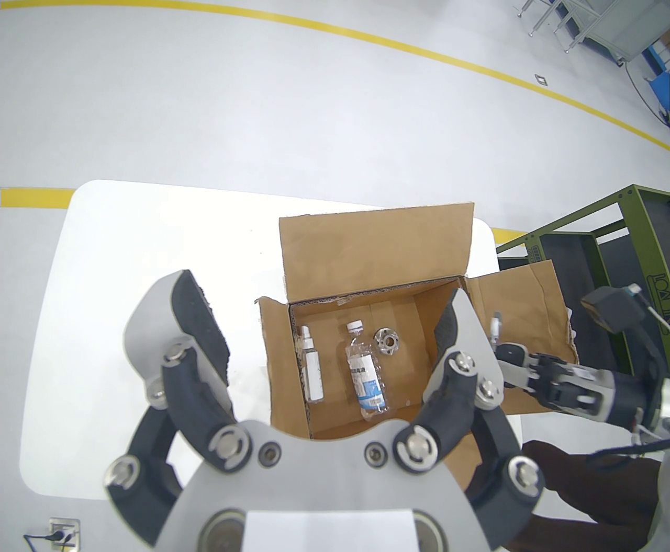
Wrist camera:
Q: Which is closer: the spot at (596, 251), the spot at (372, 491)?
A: I'd say the spot at (372, 491).
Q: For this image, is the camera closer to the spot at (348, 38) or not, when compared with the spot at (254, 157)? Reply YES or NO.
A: NO
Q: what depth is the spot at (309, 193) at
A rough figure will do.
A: That's 1.30 m.
